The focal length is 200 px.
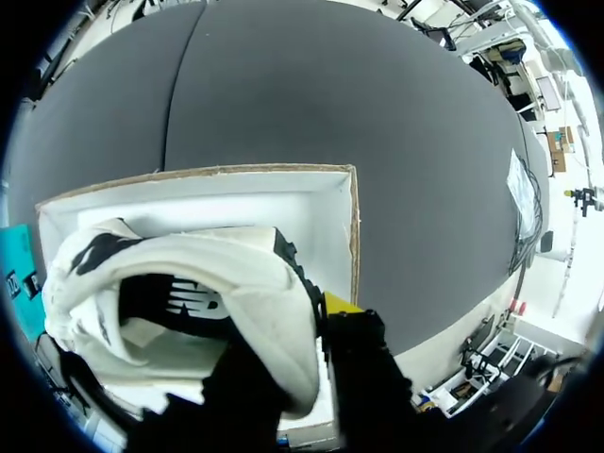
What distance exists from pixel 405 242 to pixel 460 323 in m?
0.38

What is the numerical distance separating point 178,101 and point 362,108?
0.24 metres

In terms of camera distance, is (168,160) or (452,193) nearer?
(168,160)

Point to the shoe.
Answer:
[189,301]

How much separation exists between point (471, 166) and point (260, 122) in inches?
15.61

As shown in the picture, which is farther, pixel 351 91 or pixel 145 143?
pixel 351 91

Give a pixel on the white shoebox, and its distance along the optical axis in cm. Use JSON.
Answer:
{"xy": [237, 202], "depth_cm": 18.0}

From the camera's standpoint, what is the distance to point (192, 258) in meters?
0.07

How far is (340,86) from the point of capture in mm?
218

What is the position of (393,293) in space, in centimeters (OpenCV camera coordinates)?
(13.1, 10.6, 26.5)

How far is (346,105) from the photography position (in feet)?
0.73

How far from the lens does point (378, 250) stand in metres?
0.25

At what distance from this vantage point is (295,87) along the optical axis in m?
0.21

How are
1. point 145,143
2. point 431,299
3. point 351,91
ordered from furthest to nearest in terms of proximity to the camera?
1. point 431,299
2. point 351,91
3. point 145,143

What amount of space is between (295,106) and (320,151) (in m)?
0.07

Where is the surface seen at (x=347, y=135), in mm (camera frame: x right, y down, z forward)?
(52, -108, 227)

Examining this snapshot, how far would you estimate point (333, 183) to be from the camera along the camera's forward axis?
14.3 centimetres

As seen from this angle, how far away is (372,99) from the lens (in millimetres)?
229

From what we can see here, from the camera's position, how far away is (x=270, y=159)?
8.33 inches
